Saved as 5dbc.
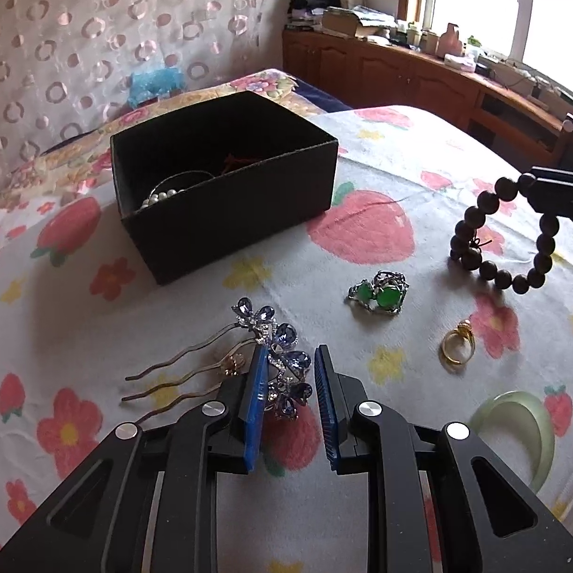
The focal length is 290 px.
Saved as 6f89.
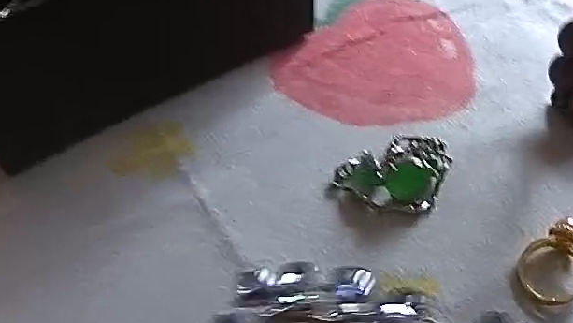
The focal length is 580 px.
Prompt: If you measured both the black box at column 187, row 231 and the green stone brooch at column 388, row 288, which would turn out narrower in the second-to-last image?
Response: green stone brooch

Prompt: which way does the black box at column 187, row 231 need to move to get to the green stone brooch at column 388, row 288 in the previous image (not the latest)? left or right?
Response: right

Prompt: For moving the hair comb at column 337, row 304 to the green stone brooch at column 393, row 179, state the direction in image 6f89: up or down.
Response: up

